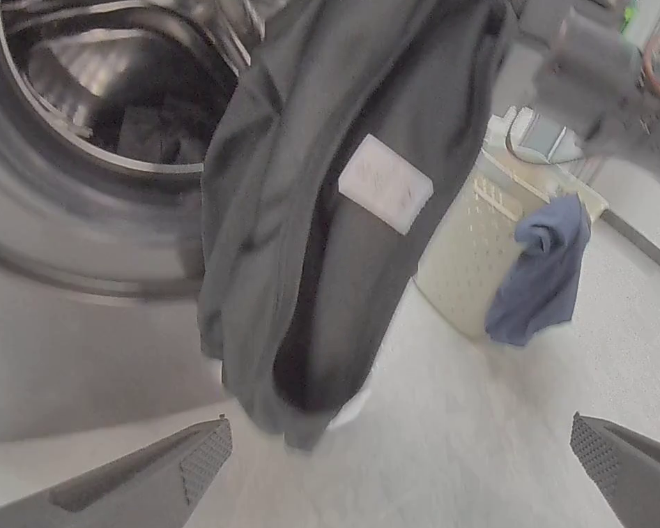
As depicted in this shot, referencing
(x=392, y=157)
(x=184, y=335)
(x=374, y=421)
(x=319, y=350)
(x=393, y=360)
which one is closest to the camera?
(x=392, y=157)

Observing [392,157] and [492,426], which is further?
[492,426]

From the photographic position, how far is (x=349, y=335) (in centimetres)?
15.3

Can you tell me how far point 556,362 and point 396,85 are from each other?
0.857 m

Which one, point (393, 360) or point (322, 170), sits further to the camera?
point (393, 360)

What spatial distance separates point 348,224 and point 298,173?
30mm

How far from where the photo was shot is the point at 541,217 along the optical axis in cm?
50.1

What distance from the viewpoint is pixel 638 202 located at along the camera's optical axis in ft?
5.570

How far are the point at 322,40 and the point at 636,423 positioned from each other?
3.281 feet

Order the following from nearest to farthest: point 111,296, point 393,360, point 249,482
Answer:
1. point 111,296
2. point 249,482
3. point 393,360

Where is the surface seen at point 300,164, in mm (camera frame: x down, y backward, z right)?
(-40, -147, -13)

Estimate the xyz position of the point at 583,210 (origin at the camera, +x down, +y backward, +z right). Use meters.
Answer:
(-0.085, -0.498, 0.413)

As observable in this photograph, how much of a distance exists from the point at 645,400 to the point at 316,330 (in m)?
1.045

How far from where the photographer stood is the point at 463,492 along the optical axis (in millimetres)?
467

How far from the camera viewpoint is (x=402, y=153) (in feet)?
0.423

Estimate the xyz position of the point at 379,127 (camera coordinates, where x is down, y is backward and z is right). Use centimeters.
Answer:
(-5.1, -13.0, 1.8)

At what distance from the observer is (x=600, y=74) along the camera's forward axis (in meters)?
0.115

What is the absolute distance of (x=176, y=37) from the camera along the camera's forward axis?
405 mm

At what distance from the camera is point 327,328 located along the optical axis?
0.154m

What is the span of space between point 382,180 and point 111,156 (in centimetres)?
26.2

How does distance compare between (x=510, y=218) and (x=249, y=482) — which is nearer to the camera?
(x=249, y=482)

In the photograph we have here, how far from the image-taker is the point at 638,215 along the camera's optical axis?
5.633 ft

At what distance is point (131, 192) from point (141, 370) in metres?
0.191
